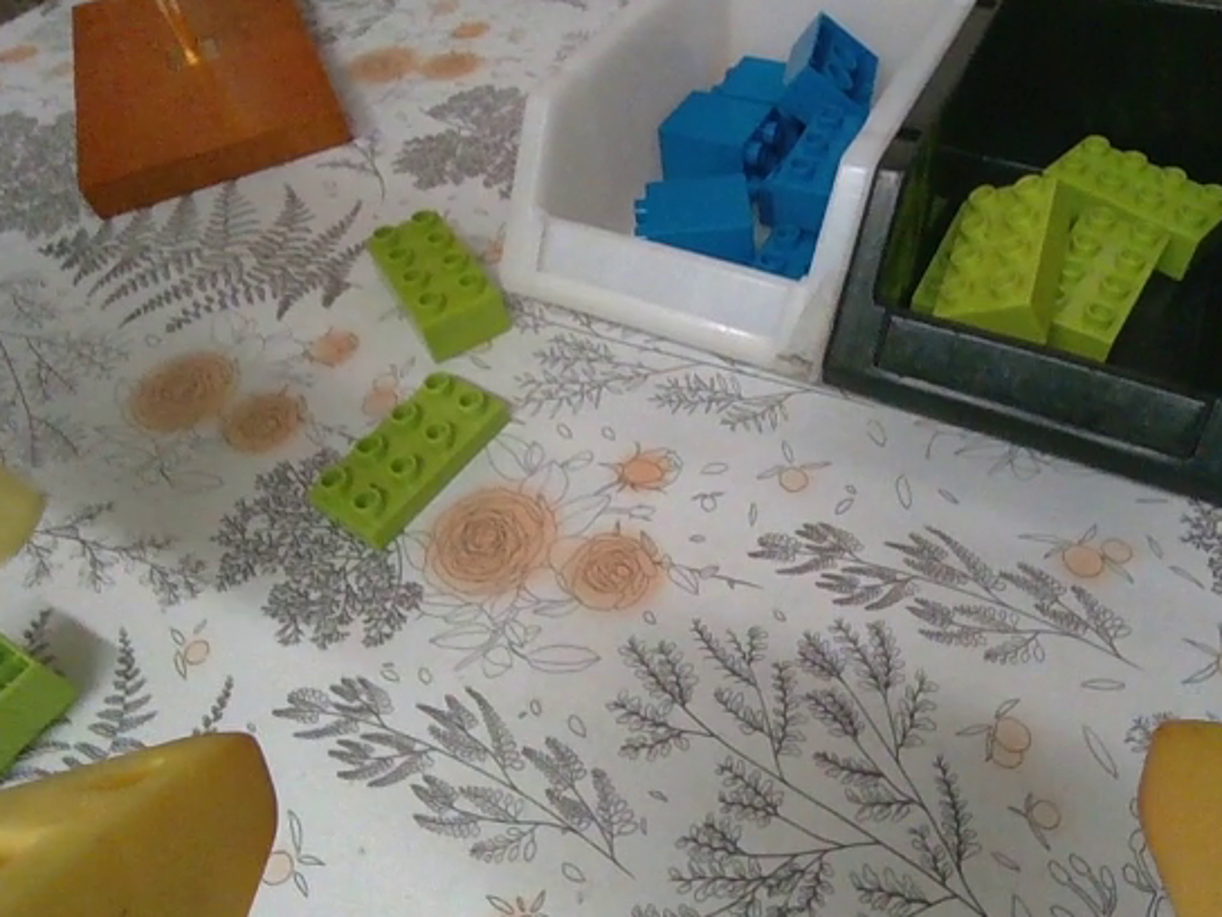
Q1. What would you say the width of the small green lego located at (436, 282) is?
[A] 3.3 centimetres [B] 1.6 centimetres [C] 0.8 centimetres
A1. A

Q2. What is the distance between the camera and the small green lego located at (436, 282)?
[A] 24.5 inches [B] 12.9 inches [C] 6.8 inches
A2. B

